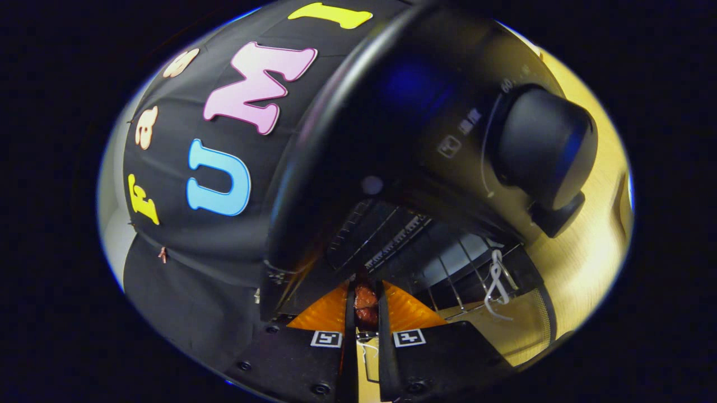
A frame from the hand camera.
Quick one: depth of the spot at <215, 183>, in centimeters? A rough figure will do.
About 50 centimeters.
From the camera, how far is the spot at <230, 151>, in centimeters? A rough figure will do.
Estimated at 45 centimeters.
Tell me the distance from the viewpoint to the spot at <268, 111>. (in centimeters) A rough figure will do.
It's 41 centimeters away.
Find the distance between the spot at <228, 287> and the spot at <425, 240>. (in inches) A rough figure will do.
About 44 inches.
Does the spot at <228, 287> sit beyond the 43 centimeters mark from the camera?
yes
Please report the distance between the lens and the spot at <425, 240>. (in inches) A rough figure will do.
Approximately 9 inches.
